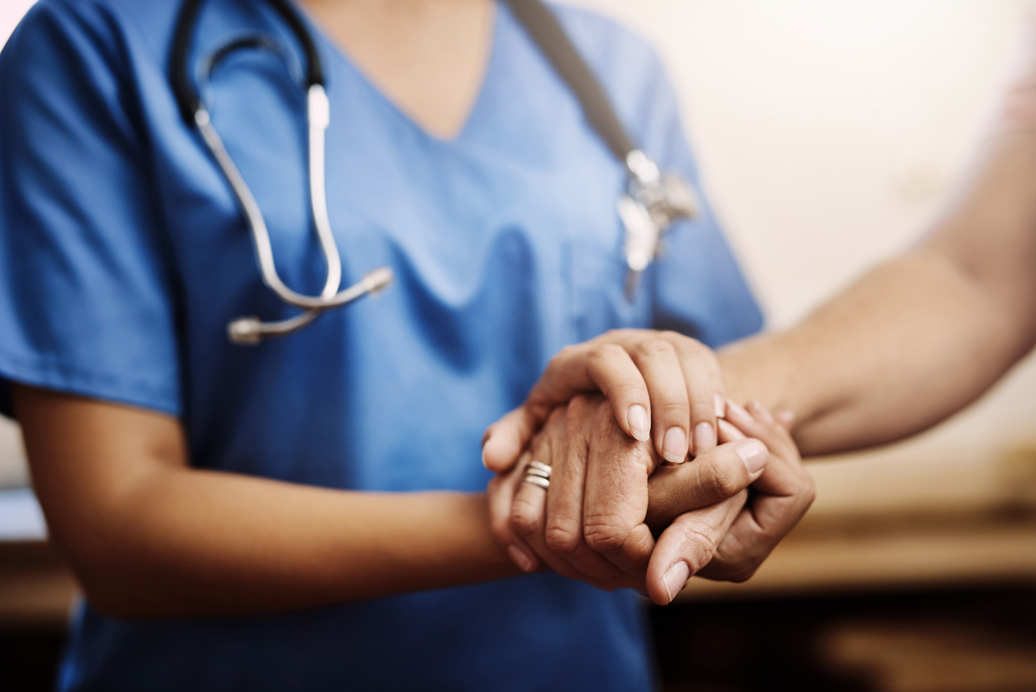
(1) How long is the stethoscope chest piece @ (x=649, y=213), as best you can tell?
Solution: about 72 mm
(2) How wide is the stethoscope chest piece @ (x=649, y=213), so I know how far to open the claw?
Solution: about 39 mm
